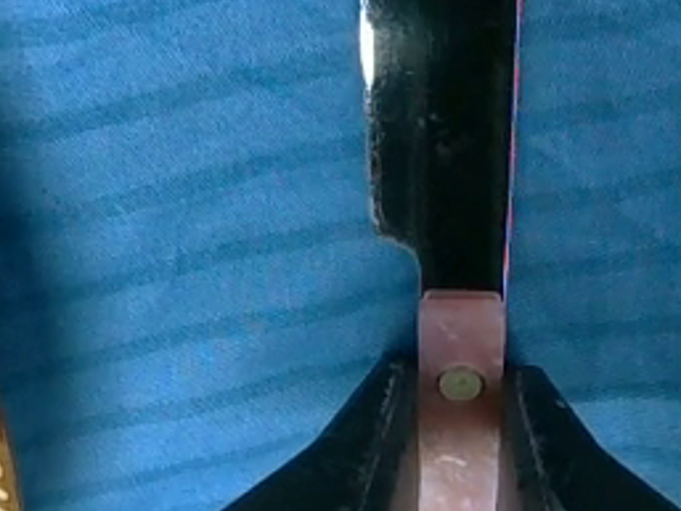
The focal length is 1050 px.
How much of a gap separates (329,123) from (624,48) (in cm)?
3.5

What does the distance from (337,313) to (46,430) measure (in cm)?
4.4

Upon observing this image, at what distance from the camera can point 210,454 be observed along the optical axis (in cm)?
15.1

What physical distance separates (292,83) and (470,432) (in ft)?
0.179

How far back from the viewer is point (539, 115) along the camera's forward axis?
4.73 inches

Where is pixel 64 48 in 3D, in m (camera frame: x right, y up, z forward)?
(-0.029, 0.022, 0.115)

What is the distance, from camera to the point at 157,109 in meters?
0.120

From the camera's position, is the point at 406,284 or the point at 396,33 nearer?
the point at 396,33

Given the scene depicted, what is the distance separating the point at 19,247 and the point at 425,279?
4.9cm

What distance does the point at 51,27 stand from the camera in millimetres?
114

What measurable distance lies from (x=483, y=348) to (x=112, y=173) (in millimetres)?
51

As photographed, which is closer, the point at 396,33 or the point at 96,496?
the point at 396,33

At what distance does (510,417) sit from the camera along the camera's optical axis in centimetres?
12.5

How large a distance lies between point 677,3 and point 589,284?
39 millimetres

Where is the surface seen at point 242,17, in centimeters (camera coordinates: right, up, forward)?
(-1.0, 2.6, 11.4)

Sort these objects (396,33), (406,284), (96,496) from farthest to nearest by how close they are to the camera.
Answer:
(96,496), (406,284), (396,33)

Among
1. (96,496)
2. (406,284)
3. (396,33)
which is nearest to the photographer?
(396,33)

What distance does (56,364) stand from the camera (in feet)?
0.462

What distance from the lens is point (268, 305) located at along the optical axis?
0.137m

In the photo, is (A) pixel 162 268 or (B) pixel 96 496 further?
(B) pixel 96 496

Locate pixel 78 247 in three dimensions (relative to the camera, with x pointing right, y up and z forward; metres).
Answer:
(-0.031, 0.001, 0.130)

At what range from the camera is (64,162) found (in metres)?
0.124

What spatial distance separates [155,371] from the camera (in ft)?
0.467
